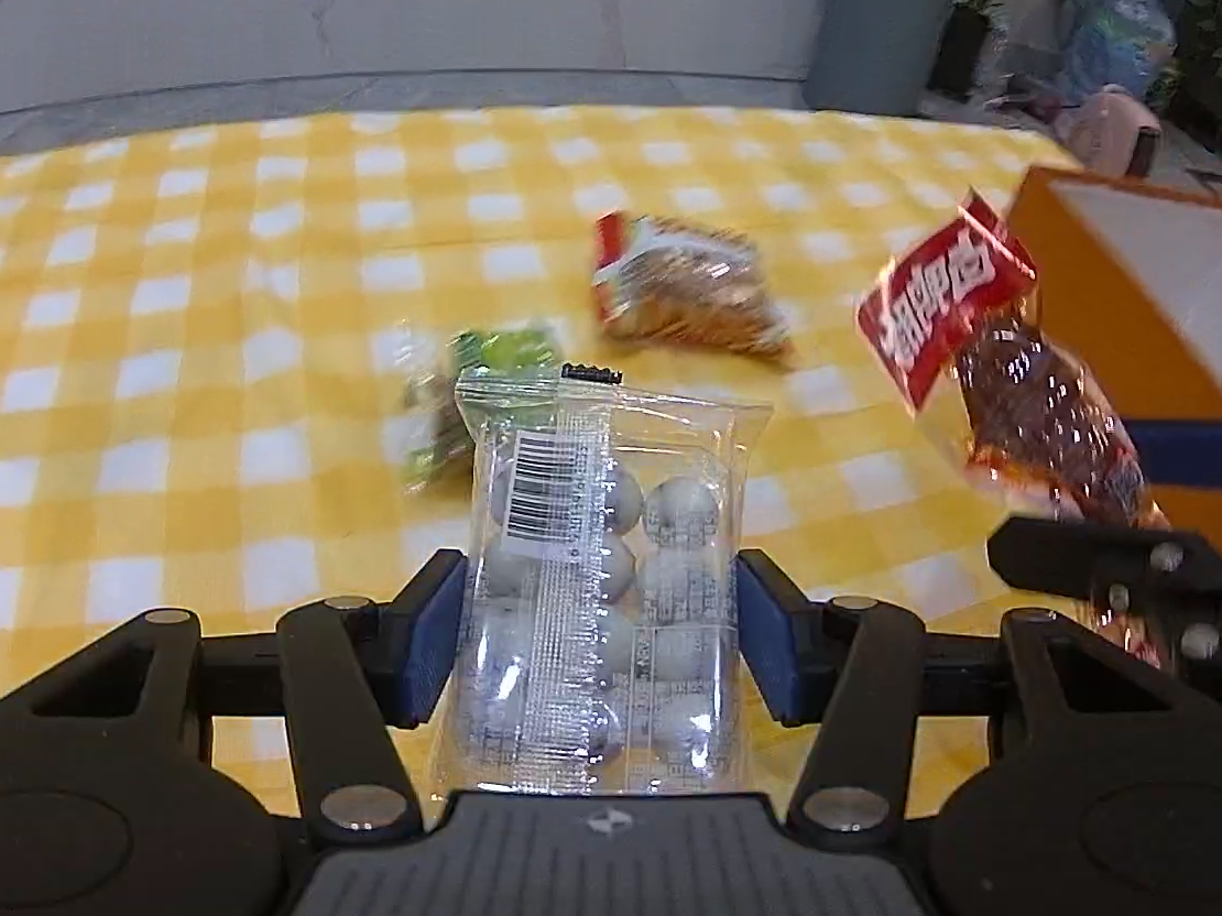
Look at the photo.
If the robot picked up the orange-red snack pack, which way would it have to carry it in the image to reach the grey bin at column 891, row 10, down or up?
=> Up.
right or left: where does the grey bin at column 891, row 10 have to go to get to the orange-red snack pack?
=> Left.
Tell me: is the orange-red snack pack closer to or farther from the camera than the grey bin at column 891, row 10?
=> Closer.
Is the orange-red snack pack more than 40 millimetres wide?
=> Yep.
